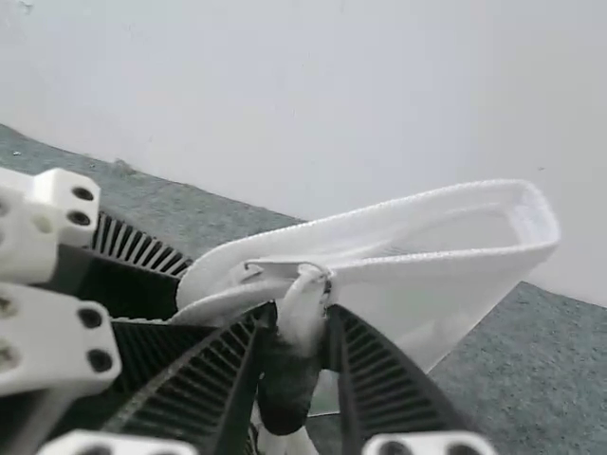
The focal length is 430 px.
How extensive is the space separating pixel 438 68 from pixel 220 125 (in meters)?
0.255

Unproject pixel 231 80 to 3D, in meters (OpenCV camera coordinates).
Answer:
(-0.090, -0.166, 0.482)

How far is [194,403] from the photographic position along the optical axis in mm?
89

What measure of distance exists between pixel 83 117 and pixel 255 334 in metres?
0.556

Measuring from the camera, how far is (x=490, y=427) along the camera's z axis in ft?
0.941

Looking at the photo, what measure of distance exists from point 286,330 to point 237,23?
41.3cm

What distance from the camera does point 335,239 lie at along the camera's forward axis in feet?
0.446

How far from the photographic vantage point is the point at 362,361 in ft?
0.334

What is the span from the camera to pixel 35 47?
537mm

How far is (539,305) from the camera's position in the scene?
397 mm

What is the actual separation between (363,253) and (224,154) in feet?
1.376

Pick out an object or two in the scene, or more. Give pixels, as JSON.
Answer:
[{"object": "pouch", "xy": [446, 251]}]

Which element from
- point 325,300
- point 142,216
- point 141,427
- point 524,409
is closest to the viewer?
point 141,427

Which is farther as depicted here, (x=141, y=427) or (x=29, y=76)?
(x=29, y=76)

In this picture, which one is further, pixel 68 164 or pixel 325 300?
pixel 68 164

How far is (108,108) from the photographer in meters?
0.545

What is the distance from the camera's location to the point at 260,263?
13.4 cm

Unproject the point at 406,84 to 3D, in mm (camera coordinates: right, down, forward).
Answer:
(91, -138, 413)
